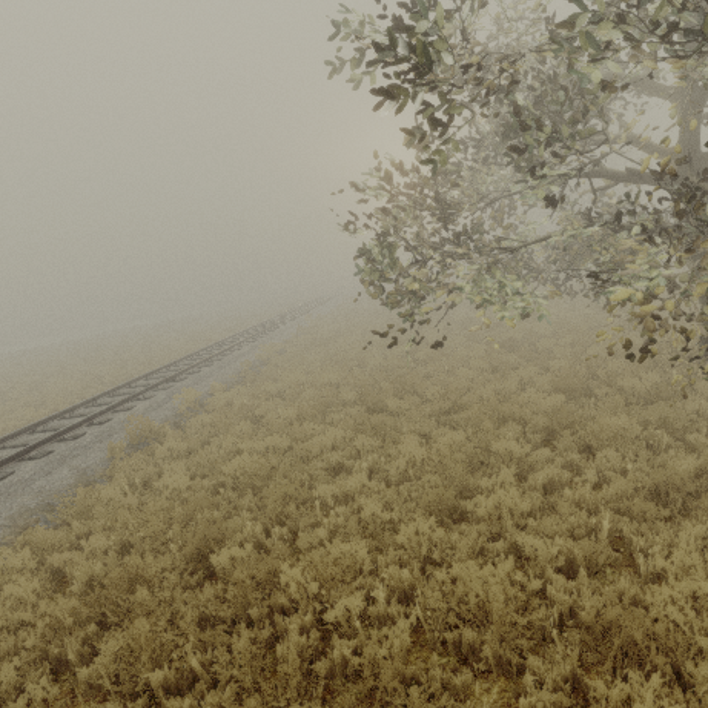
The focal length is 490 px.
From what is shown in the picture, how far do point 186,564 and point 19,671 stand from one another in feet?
6.84

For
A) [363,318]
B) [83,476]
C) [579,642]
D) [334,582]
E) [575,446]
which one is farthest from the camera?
[363,318]

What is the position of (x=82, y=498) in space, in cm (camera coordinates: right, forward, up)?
(-456, 864, -247)

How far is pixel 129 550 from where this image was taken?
292 inches

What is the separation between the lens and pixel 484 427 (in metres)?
8.32

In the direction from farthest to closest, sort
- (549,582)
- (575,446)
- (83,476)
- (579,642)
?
(83,476) > (575,446) > (549,582) > (579,642)

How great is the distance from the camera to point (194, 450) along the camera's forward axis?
1083 centimetres

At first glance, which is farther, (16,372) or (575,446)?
(16,372)

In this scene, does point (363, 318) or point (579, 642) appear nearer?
point (579, 642)

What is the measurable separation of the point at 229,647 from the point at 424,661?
6.57 ft

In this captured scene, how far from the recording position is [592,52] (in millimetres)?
4761

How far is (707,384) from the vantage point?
354 inches

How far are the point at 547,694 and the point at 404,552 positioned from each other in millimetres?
2274

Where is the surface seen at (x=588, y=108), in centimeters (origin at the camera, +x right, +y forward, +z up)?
(317, 649, 327)

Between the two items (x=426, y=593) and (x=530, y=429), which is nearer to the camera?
(x=426, y=593)

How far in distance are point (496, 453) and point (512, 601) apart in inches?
165

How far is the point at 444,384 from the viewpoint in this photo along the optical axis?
41.5 feet

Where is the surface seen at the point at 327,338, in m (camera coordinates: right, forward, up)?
(-1.14, 23.48, 0.66)

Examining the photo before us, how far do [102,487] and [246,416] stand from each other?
13.3 ft

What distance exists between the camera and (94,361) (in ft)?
94.9

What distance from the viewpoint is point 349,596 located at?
5118mm

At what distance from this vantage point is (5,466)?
1052cm
